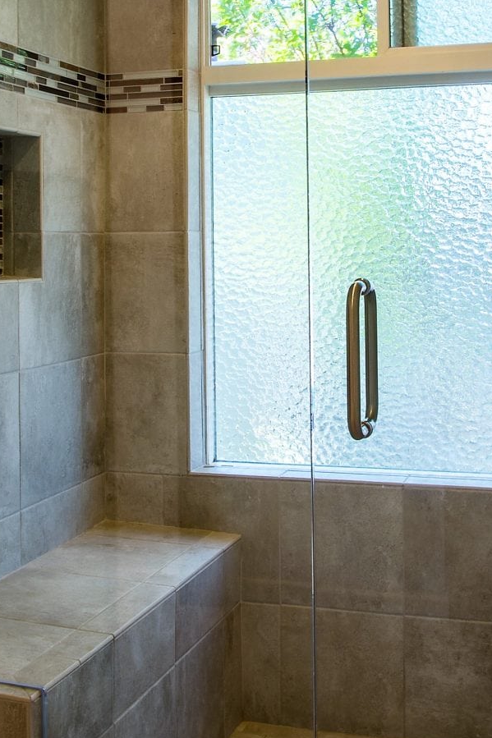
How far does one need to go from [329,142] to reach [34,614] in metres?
1.10

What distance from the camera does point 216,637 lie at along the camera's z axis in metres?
1.88

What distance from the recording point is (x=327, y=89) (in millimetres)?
1732

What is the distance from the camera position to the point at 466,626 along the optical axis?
178 cm

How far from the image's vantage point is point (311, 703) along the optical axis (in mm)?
1835

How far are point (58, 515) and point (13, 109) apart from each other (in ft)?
2.70

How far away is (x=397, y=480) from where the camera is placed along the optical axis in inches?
69.9

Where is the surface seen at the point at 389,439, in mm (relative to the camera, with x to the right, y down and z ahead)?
(265, 128, 1772)

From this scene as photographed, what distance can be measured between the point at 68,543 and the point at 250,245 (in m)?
0.71

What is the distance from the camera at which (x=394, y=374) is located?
5.77 ft

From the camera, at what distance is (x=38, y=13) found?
195 centimetres

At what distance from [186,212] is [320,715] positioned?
971 millimetres

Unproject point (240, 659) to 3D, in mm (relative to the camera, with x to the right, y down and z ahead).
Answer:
(-5, 539, 1874)

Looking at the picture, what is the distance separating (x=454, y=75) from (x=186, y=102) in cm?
51

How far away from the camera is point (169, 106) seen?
6.07ft

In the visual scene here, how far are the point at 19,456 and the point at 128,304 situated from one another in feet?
1.30

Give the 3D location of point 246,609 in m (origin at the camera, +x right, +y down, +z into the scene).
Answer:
(0.01, 0.44, 1.85)

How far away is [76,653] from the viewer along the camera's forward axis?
1.93 meters
